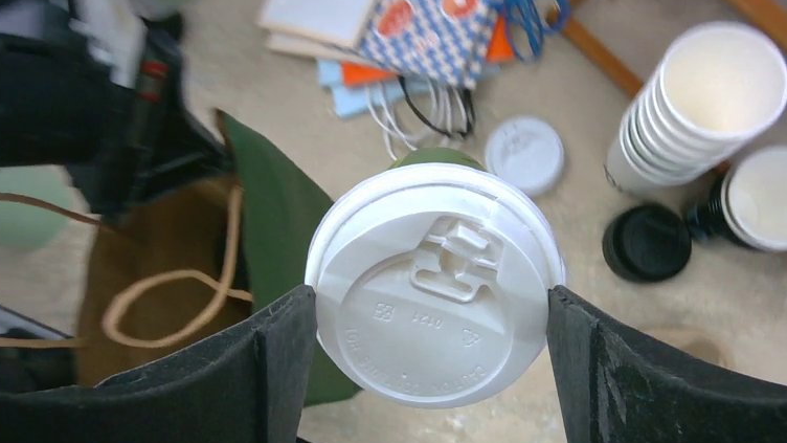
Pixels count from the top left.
If a sensor reports each object's distance from the lens in meters, which reading would be higher, the black lid at x=648, y=247 or the white lid at x=435, y=266? Answer: the black lid
If a function returns true when its first argument is nearer the camera, does `check(the black lid at x=648, y=247, the white lid at x=435, y=266)` return true? Answer: no
